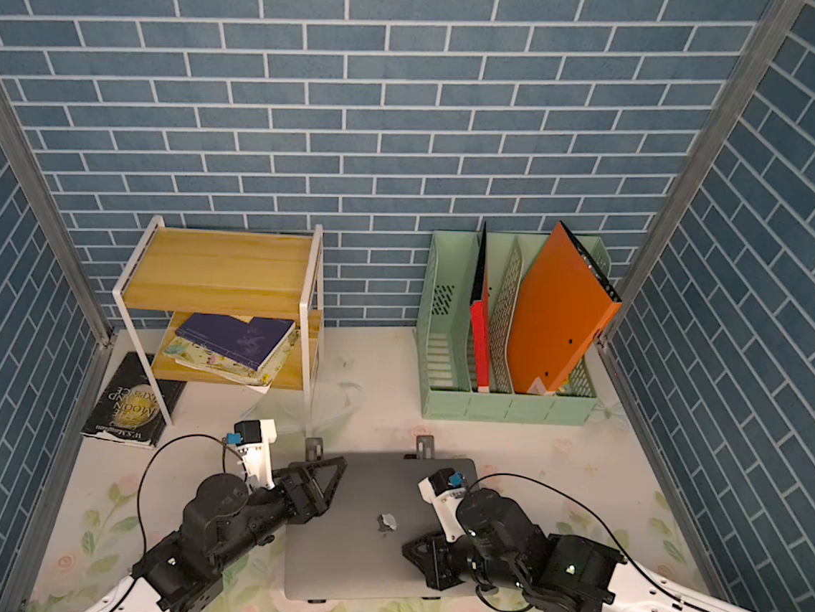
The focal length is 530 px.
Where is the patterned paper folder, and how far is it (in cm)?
(512, 271), 106.6 cm
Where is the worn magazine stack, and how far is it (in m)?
(178, 349), 0.965 m
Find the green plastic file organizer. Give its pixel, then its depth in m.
(512, 328), 1.049 m
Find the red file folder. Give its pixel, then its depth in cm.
(479, 299), 86.4 cm
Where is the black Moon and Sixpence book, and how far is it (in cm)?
(127, 406), 107.3 cm
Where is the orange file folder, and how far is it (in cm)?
(578, 306), 87.8 cm
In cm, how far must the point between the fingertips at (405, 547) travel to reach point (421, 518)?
9.3
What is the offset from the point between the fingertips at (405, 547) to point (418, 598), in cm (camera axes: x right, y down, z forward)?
3.1, 10.5, 7.5
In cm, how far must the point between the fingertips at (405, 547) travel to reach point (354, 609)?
15.6
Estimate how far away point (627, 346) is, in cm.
120.6
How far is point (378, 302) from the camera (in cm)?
120.2
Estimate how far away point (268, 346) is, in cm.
96.4
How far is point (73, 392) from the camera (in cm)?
115.1
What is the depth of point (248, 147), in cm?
93.3
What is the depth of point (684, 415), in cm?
100.9
